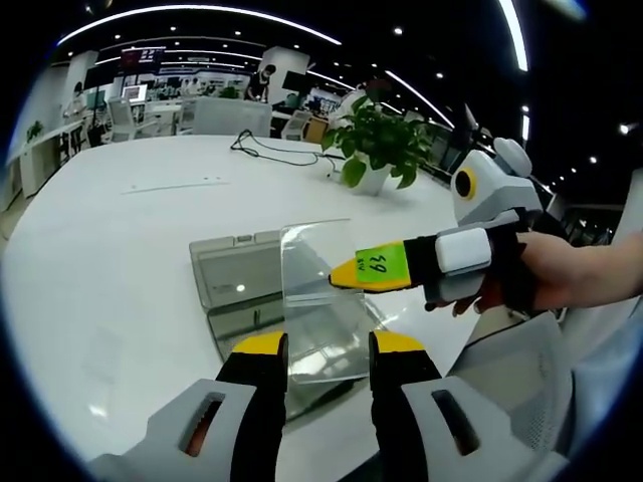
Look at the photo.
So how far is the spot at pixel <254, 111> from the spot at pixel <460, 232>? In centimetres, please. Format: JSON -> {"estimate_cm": 124.2}
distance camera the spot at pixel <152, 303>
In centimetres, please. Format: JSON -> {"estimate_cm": 17.8}
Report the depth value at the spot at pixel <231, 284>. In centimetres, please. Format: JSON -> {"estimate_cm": 22.0}
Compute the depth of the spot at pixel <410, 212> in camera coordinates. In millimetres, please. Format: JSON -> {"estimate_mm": 700}
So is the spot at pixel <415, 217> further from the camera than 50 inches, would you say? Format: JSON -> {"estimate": false}
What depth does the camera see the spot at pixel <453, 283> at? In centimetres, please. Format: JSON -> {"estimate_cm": 11.1}
